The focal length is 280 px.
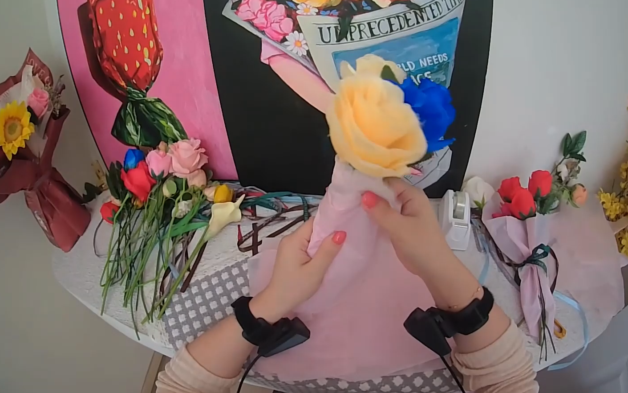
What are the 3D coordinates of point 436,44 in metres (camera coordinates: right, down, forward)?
(0.186, -0.227, 0.339)

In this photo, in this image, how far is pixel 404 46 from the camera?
352mm

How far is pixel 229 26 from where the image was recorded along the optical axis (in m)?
0.369

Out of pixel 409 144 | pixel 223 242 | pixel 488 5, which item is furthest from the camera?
pixel 223 242

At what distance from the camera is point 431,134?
181 millimetres

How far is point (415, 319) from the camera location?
264mm

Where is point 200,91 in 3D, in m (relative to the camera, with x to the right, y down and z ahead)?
(-0.221, -0.198, 0.471)

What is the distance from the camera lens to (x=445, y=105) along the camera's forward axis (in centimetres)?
20.2

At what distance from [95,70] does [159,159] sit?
0.301 m

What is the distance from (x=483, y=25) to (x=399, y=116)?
0.332 meters

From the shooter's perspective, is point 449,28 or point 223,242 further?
point 223,242

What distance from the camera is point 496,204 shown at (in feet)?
1.574

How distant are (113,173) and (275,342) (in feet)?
1.665

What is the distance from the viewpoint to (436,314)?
25.7cm

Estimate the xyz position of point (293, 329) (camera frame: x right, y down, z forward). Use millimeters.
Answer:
(-27, 168, 315)

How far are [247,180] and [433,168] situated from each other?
0.377m

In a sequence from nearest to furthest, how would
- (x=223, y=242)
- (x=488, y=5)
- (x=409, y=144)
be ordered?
(x=409, y=144) < (x=488, y=5) < (x=223, y=242)

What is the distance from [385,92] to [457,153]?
14.65 inches

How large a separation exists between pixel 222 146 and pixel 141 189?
19.6cm

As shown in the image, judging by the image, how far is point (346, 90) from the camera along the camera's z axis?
15.6 cm

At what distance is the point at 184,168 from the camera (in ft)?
1.619
